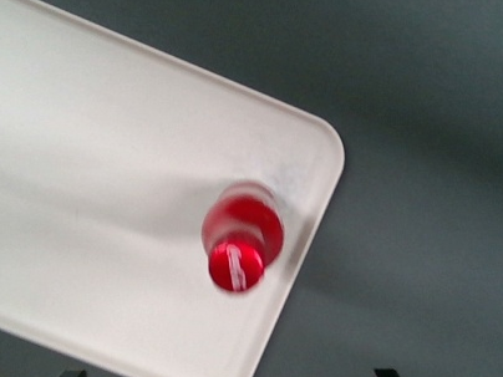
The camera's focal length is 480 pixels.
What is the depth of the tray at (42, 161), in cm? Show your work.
Physical span: about 27.3 cm
Edges: (9, 331), (132, 40)
Apparent span = sqrt((132 - 9)^2 + (331 - 40)^2) = 316 px
Distance = focal length * physical span / apparent span = 480 * 27.3 / 316 = 41.5 cm
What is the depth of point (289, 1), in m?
0.382
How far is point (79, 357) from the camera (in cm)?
42.5
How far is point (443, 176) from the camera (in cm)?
40.6
